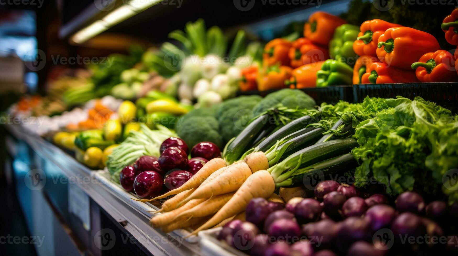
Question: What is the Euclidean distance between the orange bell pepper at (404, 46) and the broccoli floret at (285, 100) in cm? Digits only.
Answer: 26.8

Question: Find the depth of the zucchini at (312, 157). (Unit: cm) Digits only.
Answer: 57.6

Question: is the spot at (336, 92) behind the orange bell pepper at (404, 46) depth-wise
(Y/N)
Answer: Y

